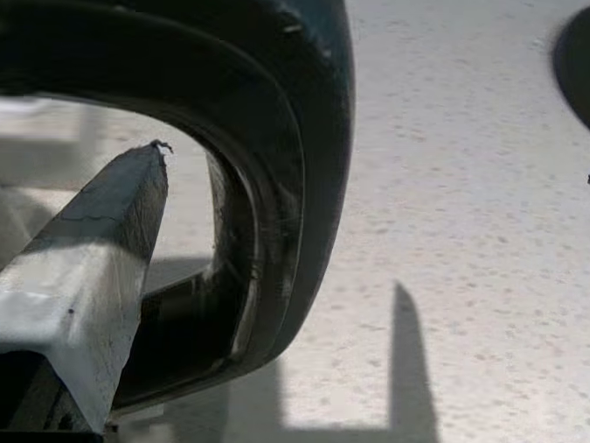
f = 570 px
- Please report the distance between the lens and the surface at column 447, row 384.
a) 7.1 inches
b) 10.3 inches
c) 4.8 inches
- b
- Estimate, in the real 3D scene, the distance from the surface at column 467, row 368 to the surface at column 447, row 384.
a) 4.1 inches
b) 2.1 inches
c) 0.5 inches
d) 1.0 inches
- c
- depth of the surface at column 441, row 398
a) 10.2 inches
b) 2.6 inches
c) 20.3 inches
d) 5.1 inches
- a
- In three-dimensional space, how far apart are the surface at column 441, row 398 and the surface at column 528, row 47?
a) 4.8 inches
b) 10.2 inches
- b
